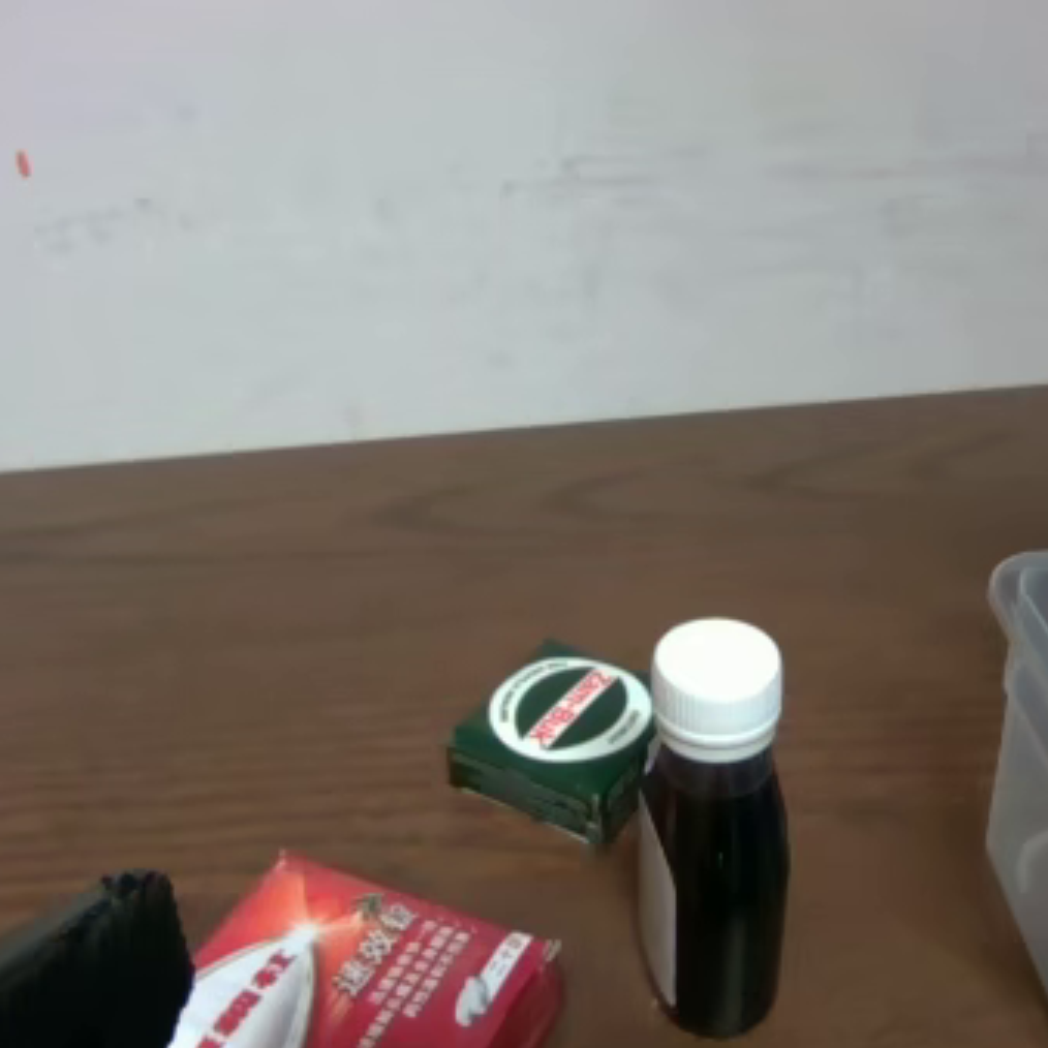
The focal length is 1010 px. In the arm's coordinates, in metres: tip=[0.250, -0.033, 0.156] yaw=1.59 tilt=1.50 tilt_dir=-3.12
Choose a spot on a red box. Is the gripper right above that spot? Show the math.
Red box: at (367, 993)
Spot straight below the gripper: below the image
Gap right in the image: about -0.064 m
Gap up in the image: about 0.092 m
Image right, in the arm's axes = (cos(yaw), sin(yaw)) = (cos(1.59), sin(1.59)) = (-0.019, 1.000)
Image up, in the arm's axes = (-sin(yaw), cos(yaw)) = (-1.000, -0.019)
Move = gap right * image right + gap up * image up = -0.064 * (-0.019, 1.000) + 0.092 * (-1.000, -0.019) = (-0.091, -0.066) m
Goal = tip + move = (0.250, -0.033) + (-0.091, -0.066) = (0.159, -0.099) m
Distance to move = sqrt((-0.091)^2 + (-0.066)^2) = 0.112 m
Lined up (within 0.02 m)? 0.112 >= 0.02, so no
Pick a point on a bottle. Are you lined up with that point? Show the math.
Bottle: at (714, 838)
Spot straight below the gripper: below the image
Gap right in the image: about 0.019 m
Gap up in the image: about 0.107 m
Image right, in the arm's axes = (cos(yaw), sin(yaw)) = (cos(1.59), sin(1.59)) = (-0.019, 1.000)
Image up, in the arm's axes = (-sin(yaw), cos(yaw)) = (-1.000, -0.019)
Move = gap right * image right + gap up * image up = 0.019 * (-0.019, 1.000) + 0.107 * (-1.000, -0.019) = (-0.107, 0.017) m
Goal = tip + move = (0.250, -0.033) + (-0.107, 0.017) = (0.143, -0.016) m
Distance to move = sqrt((-0.107)^2 + 0.017^2) = 0.108 m
Lined up (within 0.02 m)? 0.108 >= 0.02, so no
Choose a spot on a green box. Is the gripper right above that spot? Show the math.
Green box: at (559, 736)
Spot straight below the gripper: below the image
Gap right in the image: about -0.025 m
Gap up in the image: about 0.198 m
Image right, in the arm's axes = (cos(yaw), sin(yaw)) = (cos(1.59), sin(1.59)) = (-0.019, 1.000)
Image up, in the arm's axes = (-sin(yaw), cos(yaw)) = (-1.000, -0.019)
Move = gap right * image right + gap up * image up = -0.025 * (-0.019, 1.000) + 0.198 * (-1.000, -0.019) = (-0.198, -0.029) m
Goal = tip + move = (0.250, -0.033) + (-0.198, -0.029) = (0.052, -0.062) m
Distance to move = sqrt((-0.198)^2 + (-0.029)^2) = 0.200 m
Lined up (within 0.02 m)? 0.200 >= 0.02, so no
